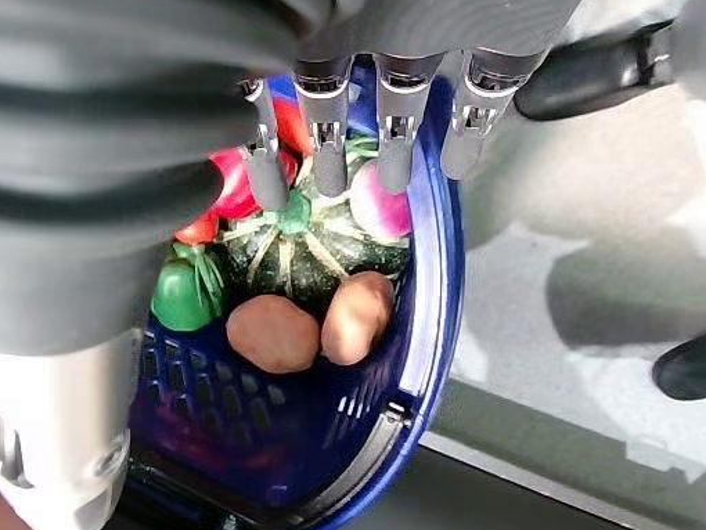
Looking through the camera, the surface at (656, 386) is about 57.0 cm away.
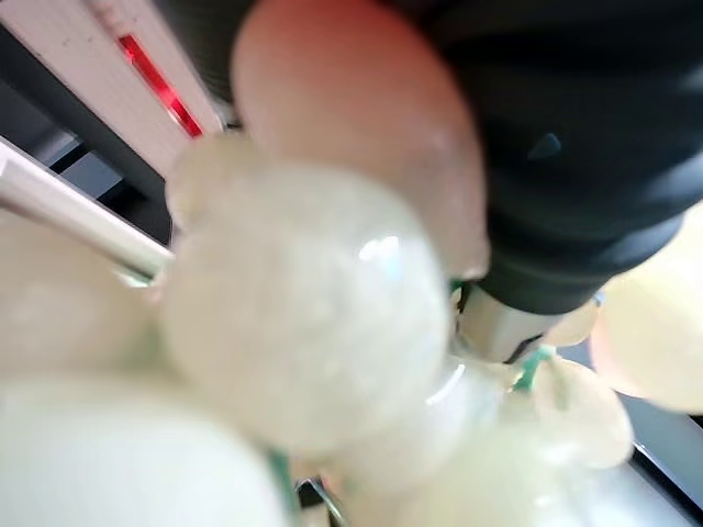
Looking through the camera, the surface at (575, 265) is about 6.5 cm away.
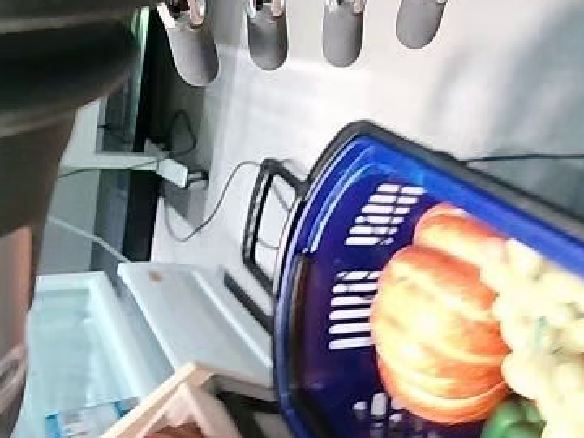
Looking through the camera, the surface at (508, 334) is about 40.4 cm away.
